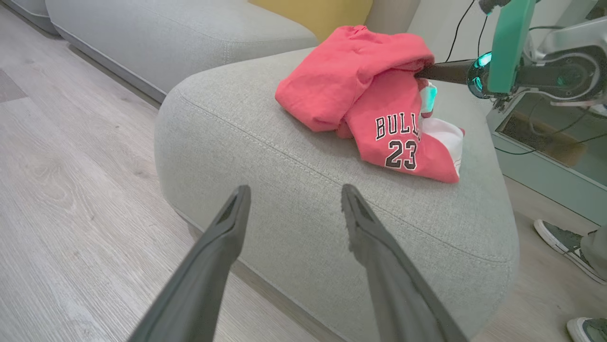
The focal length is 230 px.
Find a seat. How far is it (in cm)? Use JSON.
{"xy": [294, 199], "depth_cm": 27.7}
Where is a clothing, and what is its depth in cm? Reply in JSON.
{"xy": [374, 95], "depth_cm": 26.4}
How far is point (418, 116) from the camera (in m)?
0.253
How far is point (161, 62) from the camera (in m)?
0.694
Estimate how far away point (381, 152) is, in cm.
24.7
